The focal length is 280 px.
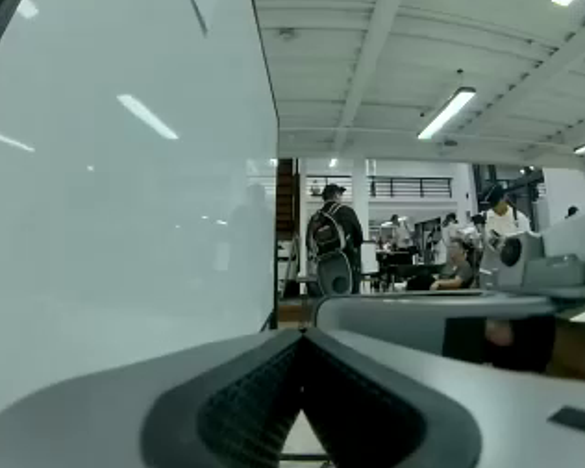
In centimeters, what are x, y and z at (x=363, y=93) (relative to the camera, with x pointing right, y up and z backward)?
(77.2, 151.3, -272.2)

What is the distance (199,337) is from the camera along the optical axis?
1.248ft

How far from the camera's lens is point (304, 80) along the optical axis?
258.4 centimetres

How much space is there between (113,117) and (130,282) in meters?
0.137

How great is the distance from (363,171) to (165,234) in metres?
3.662

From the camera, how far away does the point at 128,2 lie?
0.161 meters

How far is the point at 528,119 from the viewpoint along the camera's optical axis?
8.990 ft

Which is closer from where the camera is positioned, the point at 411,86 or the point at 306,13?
the point at 306,13

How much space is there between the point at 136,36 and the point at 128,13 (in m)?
0.020

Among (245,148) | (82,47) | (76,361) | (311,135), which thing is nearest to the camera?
(82,47)

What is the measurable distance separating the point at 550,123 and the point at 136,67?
14.958 feet

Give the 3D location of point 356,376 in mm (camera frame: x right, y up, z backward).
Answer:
(18, -42, -78)

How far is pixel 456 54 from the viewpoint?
192.8cm

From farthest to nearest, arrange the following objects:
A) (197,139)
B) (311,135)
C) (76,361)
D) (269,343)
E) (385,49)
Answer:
(311,135)
(385,49)
(197,139)
(76,361)
(269,343)

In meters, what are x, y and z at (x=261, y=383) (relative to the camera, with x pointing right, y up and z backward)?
(-0.010, -0.048, -0.085)

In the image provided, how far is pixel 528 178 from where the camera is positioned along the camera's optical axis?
11.886 feet

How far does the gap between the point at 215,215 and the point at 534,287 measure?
0.414 meters

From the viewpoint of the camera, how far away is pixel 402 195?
12.166ft

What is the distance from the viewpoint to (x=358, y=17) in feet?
5.581

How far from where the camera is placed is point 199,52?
31.0 centimetres

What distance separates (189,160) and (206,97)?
10.6 cm

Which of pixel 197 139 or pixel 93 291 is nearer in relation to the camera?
pixel 93 291

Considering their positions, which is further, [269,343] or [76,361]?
[76,361]
